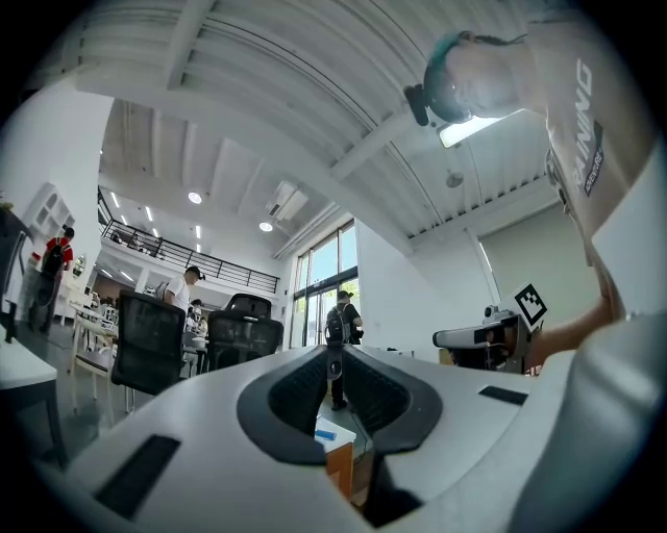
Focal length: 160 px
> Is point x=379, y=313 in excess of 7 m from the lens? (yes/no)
no
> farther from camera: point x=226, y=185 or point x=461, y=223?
Probably point x=226, y=185.
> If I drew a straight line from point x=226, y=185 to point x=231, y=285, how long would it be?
Approximately 3.84 m.
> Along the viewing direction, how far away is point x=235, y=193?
It's 5.20 m away.
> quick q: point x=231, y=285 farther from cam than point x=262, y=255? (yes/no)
no
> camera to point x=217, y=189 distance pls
Depth: 4.92 m.
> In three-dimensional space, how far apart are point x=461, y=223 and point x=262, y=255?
Around 6.97 m, point to point.
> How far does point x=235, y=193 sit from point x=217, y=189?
I get 0.74 m.
